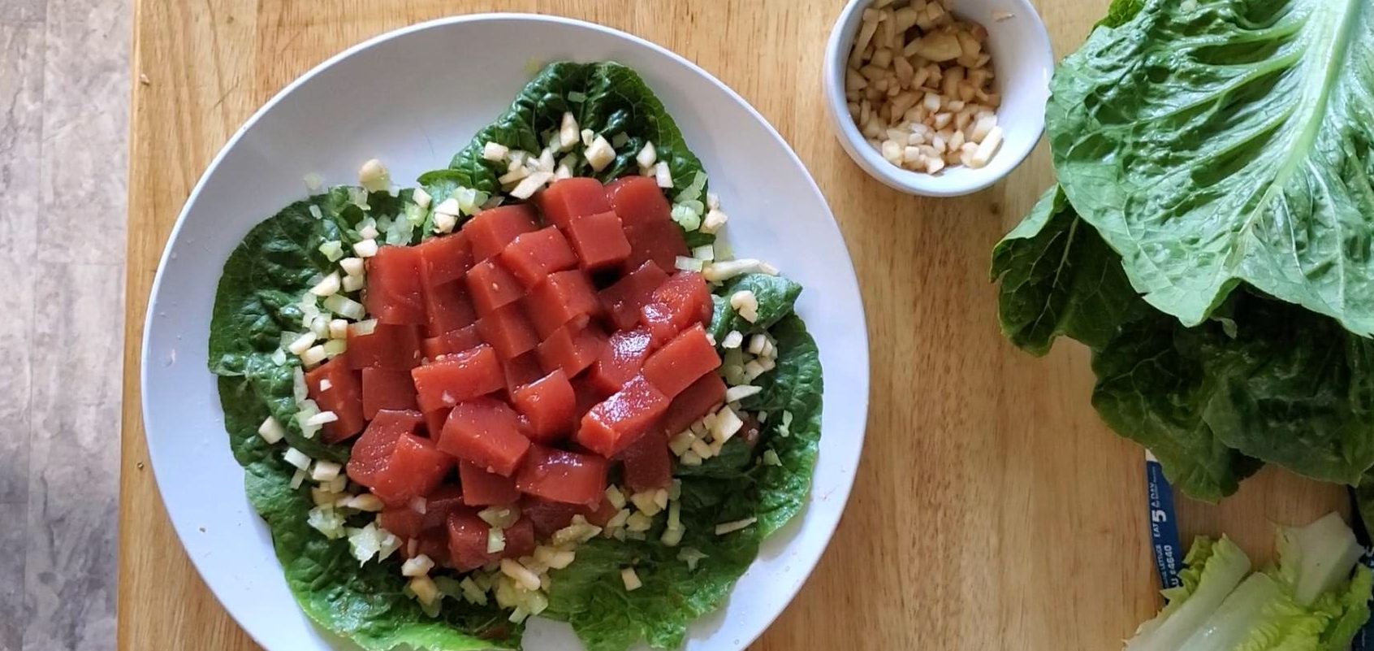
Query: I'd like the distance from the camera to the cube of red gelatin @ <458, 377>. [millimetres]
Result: 532
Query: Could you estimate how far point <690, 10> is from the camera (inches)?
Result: 22.8
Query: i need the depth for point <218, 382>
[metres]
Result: 0.545
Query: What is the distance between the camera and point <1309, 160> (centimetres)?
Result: 48.6
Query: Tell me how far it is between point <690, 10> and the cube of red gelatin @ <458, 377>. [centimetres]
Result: 17.7
